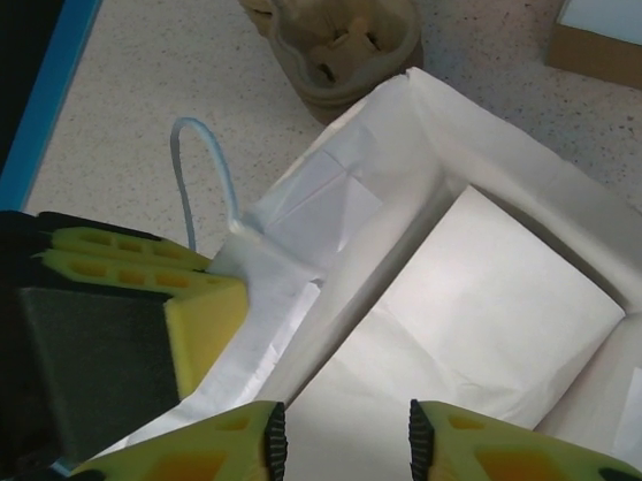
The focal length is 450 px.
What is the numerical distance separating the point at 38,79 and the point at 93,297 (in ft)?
2.045

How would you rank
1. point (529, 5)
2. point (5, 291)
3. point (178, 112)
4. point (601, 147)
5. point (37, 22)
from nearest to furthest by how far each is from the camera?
point (5, 291) < point (601, 147) < point (529, 5) < point (178, 112) < point (37, 22)

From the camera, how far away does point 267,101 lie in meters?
0.467

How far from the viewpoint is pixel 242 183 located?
46.0 centimetres

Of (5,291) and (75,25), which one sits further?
(75,25)

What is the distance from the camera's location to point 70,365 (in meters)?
0.119

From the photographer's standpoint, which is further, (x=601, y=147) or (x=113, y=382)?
(x=601, y=147)

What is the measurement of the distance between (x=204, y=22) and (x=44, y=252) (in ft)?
1.512

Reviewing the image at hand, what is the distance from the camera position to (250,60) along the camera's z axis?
0.484 metres

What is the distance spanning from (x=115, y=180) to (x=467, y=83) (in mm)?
389

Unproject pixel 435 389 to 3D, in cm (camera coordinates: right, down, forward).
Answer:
(5.5, 7.2, 21.2)

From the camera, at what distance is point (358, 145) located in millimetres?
166

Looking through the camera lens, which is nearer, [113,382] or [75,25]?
[113,382]

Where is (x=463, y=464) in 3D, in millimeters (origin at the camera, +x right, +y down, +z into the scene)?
(20, 32, 62)

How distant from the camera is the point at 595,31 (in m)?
0.313

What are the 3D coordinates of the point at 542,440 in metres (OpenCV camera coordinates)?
(0.035, 0.031, 0.068)

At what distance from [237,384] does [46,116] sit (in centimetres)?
56.4

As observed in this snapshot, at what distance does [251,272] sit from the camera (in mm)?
162

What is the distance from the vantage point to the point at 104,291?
119 millimetres

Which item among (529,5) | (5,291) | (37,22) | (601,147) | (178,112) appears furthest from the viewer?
(37,22)

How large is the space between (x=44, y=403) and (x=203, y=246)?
1.129 feet

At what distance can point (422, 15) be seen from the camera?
424 millimetres

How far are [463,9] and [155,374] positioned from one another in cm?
41.5
